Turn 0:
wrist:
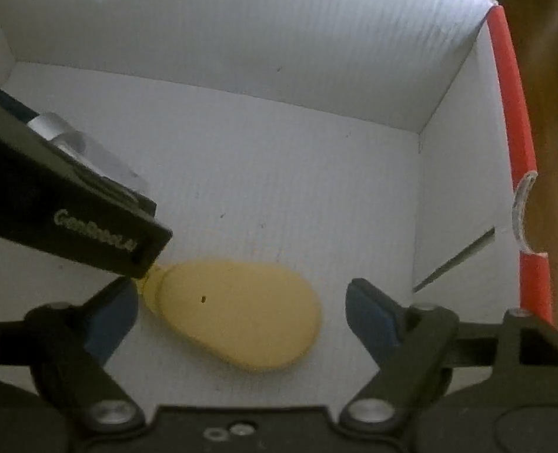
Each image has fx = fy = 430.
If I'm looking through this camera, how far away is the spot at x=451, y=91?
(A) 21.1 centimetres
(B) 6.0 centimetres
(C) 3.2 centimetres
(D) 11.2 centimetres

A

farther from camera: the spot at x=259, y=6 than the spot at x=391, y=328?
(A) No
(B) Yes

B

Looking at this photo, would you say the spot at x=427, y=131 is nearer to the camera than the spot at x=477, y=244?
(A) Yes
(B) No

B

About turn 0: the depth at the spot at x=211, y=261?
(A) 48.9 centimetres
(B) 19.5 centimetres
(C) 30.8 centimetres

B

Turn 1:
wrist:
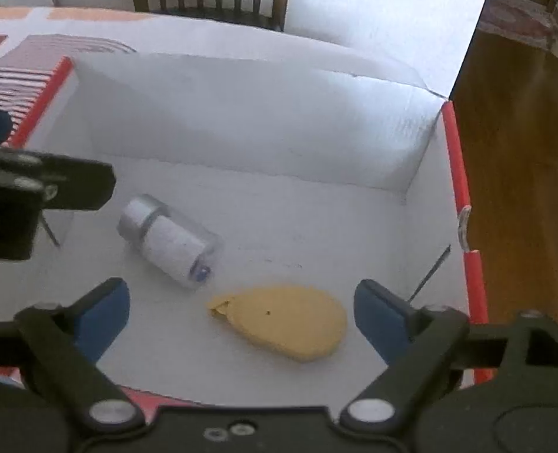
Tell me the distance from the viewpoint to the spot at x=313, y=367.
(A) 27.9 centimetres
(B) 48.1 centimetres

A

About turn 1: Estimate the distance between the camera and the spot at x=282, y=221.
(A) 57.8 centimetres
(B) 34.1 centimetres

B

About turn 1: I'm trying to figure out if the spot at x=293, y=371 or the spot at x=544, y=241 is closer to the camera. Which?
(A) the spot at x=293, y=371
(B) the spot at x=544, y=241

A

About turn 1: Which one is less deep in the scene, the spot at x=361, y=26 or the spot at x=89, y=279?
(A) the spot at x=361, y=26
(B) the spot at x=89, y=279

B

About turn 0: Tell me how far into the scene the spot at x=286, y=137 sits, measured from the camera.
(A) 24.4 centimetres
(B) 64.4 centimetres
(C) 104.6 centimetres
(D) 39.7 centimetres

A

